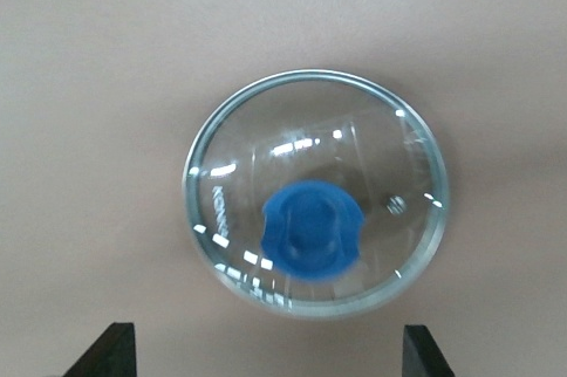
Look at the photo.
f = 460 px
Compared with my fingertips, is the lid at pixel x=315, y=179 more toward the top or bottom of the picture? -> Top.
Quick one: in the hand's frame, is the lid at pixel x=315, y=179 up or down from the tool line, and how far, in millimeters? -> Up: 39mm.
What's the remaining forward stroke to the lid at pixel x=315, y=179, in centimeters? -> Approximately 13.4cm.
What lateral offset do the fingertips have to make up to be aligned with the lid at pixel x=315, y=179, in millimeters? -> Right: 20mm.
